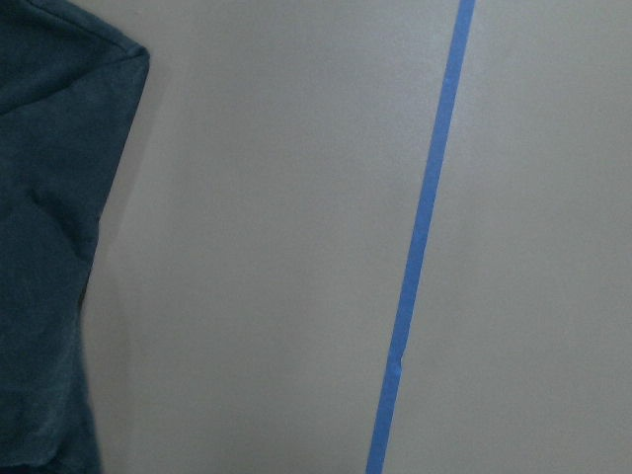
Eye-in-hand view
- distance camera the point at x=114, y=99
(Unit: cm)
- It's roughly 29.7 centimetres from the lens.
- What's the camera depth reading for the point at x=72, y=421 (cm)?
- It's roughly 27.5 centimetres from the lens.
- quick q: the point at x=121, y=272 under 23 centimetres from the cam? Answer yes or no.
- No.
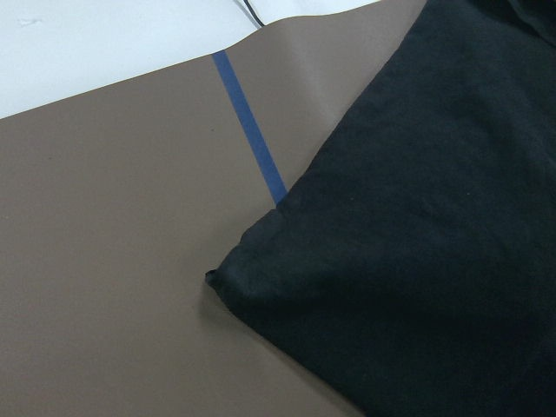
- distance camera the point at x=380, y=373
(Unit: cm)
- It's roughly 22.0 centimetres from the lens.
- What's the camera depth reading for the point at x=182, y=24 (cm)?
- It's roughly 34.4 centimetres from the lens.
- quick q: the point at x=286, y=352 under 50 centimetres from the cam? Answer yes or no.
- Yes.
